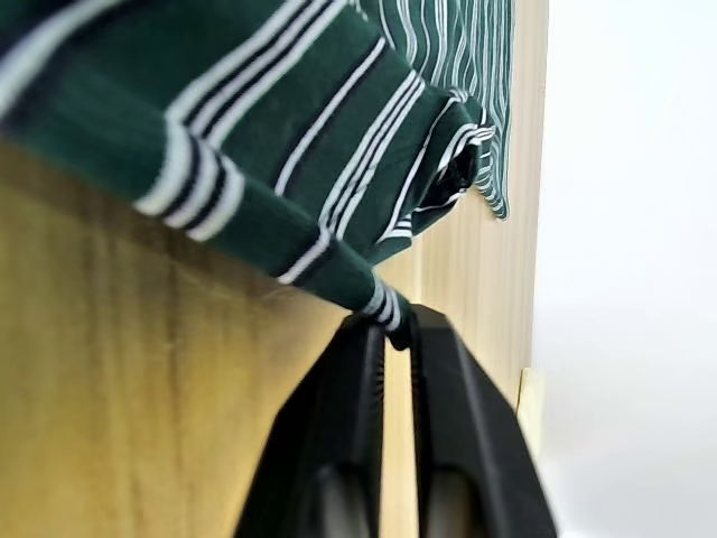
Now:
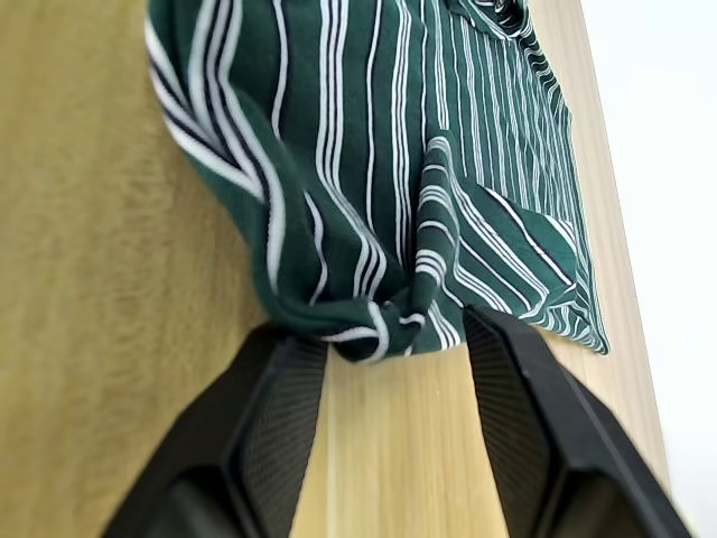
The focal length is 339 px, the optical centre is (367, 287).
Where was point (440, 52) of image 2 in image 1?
out of view
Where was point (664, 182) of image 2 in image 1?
[578, 63]
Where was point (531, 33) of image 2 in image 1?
out of view
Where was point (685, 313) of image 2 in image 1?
[561, 206]
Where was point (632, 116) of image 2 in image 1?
out of view
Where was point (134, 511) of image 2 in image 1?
on the gripper
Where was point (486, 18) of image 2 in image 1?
out of view
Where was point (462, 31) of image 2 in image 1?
out of view
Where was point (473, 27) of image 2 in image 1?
out of view
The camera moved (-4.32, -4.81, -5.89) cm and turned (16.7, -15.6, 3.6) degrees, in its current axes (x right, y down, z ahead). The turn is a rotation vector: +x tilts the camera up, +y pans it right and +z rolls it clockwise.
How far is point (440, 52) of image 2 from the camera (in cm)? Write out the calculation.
Same point in image 1: out of view, so can't triangulate
Depth ≈ 19.1 cm
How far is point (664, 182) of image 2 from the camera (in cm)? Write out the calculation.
Same point in image 1: (578, 63)
Lens distortion: small
Corrected for the turn = (578, 63) rotated by (-16.7, 15.6, -3.6) degrees = (671, 138)
Shift in y = 138 - 182 = -44 px
Pixels from centre = 138 - 287 = -149 px
Depth = (focal length · move down - pixels from centre · move ahead) / shift = (339 · (-4.81) - (-149) · (-5.89)) / (-44) = (-1630.59 - 877.61) / (-44) = -2508.2 / (-44) = 57.0 cm
